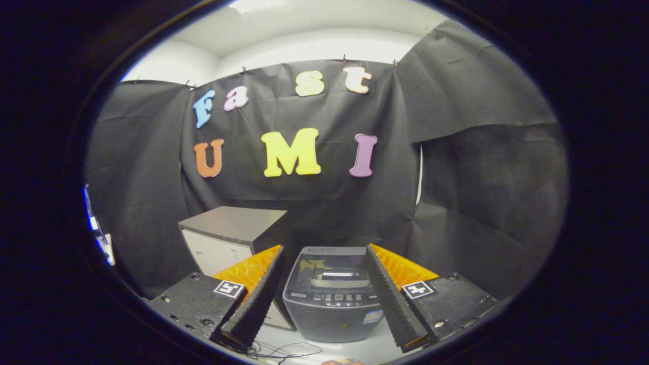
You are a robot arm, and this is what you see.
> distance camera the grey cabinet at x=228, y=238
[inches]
14.8 in.
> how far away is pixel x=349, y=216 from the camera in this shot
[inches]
40.7 in.
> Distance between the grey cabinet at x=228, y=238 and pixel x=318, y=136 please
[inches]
29.9 in.
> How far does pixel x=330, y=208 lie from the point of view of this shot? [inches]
40.1 in.
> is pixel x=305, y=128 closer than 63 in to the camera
Yep.
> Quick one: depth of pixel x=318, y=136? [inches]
35.6 in.
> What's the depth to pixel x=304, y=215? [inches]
40.4 in.
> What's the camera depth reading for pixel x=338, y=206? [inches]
40.0 in.
